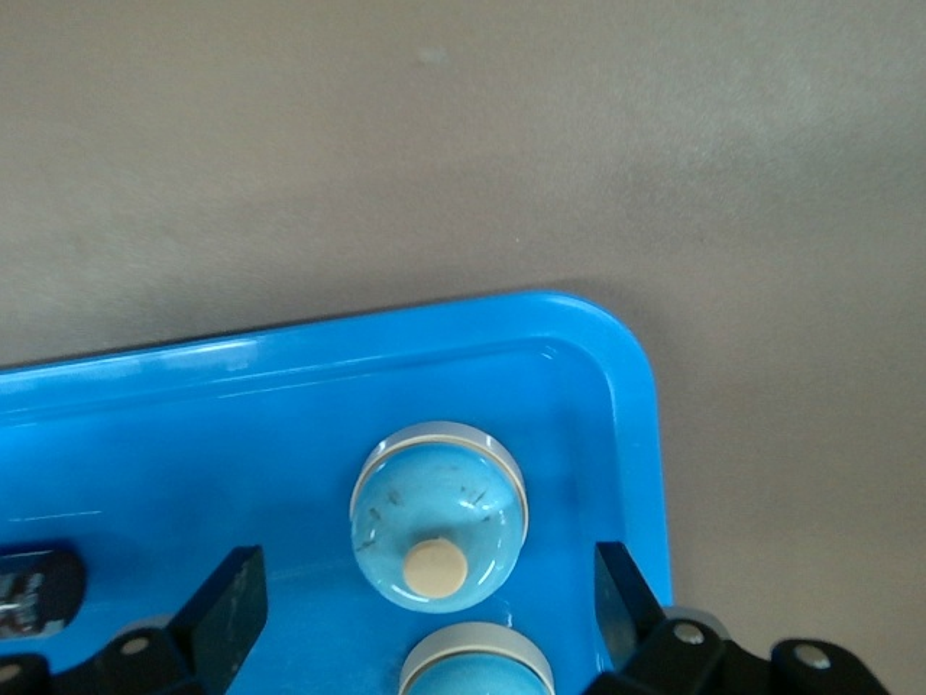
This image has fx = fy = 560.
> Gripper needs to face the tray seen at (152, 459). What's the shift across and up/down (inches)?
Left 4.3 inches; up 0.5 inches.
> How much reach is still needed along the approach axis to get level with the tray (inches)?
About 2.0 inches.
